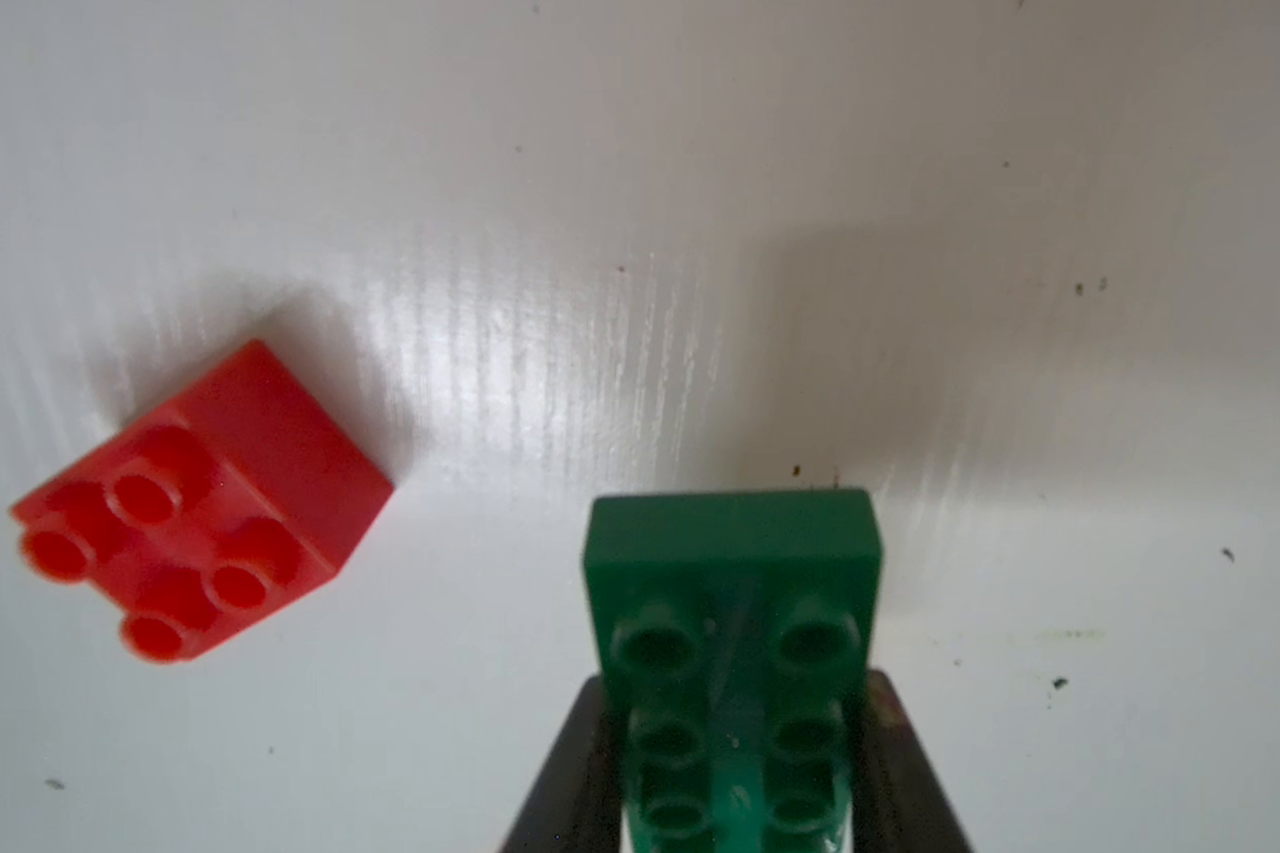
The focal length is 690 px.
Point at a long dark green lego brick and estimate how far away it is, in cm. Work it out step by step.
Position in the image: (731, 582)
Opposite edges: (608, 694), (861, 686)
Apparent size = sqrt((861 - 608)^2 + (694 - 686)^2) = 253 px
Actual size: about 3.0 cm
Depth = focal length * actual size / apparent size = 690 * 3.0 / 253 = 8.2 cm
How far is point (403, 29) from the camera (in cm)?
9.2
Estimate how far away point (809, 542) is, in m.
0.076
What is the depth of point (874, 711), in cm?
8.5
